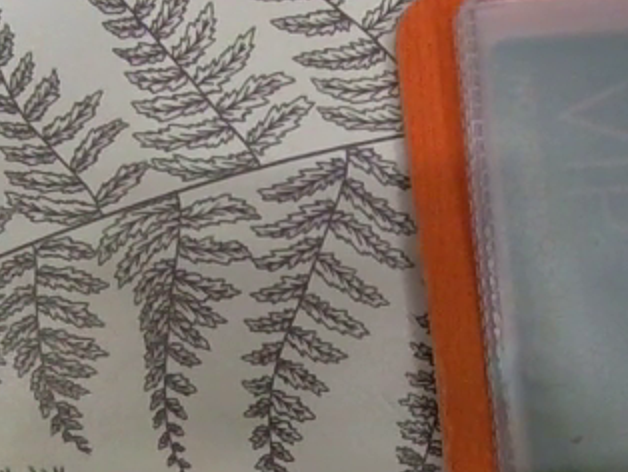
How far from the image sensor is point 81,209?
100 mm

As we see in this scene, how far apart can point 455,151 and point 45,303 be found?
2.21 inches

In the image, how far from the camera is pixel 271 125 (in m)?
0.10

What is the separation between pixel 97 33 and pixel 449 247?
55 millimetres

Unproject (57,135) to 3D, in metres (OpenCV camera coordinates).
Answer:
(-0.034, -0.013, 0.102)

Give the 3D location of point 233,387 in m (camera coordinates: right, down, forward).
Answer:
(-0.010, 0.019, 0.099)

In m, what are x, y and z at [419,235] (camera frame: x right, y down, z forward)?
(0.014, 0.000, 0.103)

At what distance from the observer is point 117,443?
3.81 inches

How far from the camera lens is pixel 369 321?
0.10 metres

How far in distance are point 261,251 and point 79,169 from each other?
0.086ft

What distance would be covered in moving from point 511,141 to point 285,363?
0.04 meters

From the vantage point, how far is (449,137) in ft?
0.34

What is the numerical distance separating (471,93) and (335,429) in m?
0.05

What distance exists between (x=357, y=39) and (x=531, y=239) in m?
0.04

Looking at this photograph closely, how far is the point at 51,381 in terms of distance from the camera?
0.319 feet

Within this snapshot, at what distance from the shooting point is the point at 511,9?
0.342ft

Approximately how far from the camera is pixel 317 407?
0.10 meters

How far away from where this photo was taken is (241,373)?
0.10m
